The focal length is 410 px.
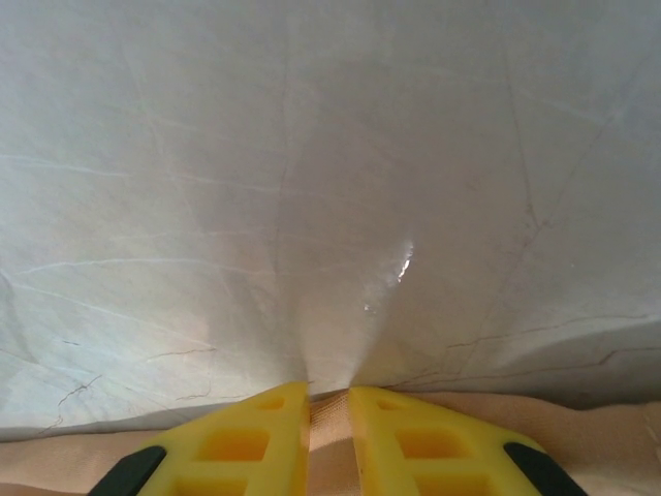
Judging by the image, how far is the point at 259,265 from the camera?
0.074 meters

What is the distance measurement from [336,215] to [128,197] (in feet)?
0.126

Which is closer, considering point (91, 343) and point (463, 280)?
point (463, 280)

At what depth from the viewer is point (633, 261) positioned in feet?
0.182

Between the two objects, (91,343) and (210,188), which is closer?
(210,188)

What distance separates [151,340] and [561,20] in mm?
99

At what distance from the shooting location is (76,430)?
0.495 feet

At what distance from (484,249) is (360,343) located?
0.032 metres

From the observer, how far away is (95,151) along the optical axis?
68 mm

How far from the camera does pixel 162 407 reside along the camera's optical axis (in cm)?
12.0

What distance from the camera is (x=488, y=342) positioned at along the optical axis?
7.1 centimetres

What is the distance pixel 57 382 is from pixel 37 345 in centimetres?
2.0

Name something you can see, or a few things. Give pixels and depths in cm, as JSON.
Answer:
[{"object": "tan t-shirt", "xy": [328, 429], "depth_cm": 8.8}]

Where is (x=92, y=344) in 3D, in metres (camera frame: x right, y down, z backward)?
(-0.062, 0.025, -0.108)

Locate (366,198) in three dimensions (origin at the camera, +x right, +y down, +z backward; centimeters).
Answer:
(0.6, -0.7, -6.0)

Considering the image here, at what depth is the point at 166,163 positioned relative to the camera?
6.6 cm

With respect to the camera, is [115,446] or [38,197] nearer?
[38,197]

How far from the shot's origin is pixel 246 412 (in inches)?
2.93
